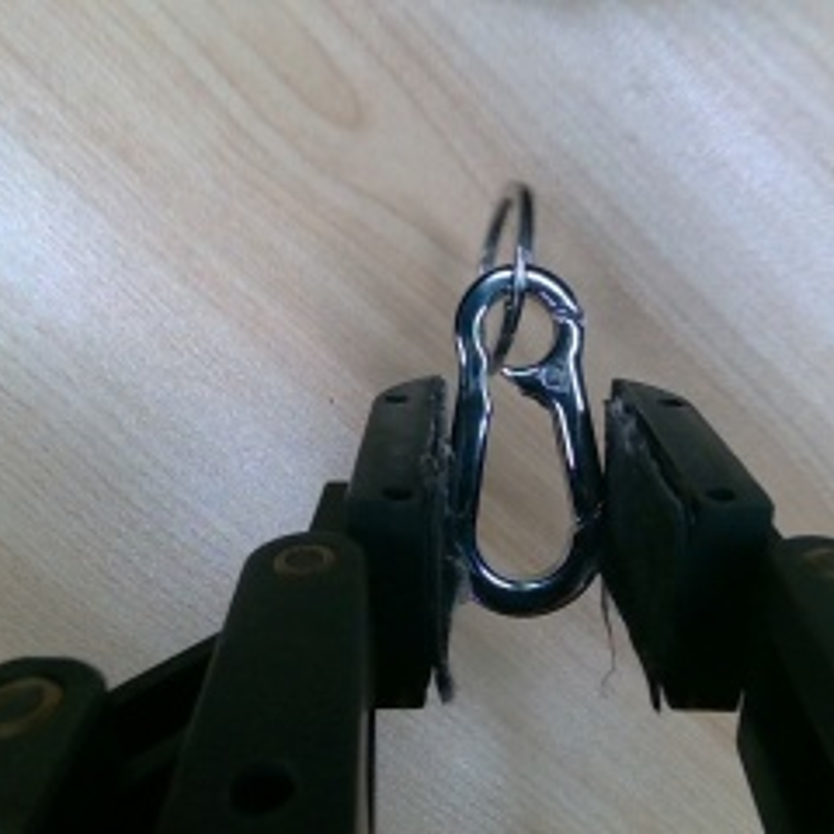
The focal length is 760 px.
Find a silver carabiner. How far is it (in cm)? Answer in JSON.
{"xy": [550, 380], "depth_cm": 11.2}
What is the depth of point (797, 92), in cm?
14.0
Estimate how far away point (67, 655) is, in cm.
14.9
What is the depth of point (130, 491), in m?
0.145
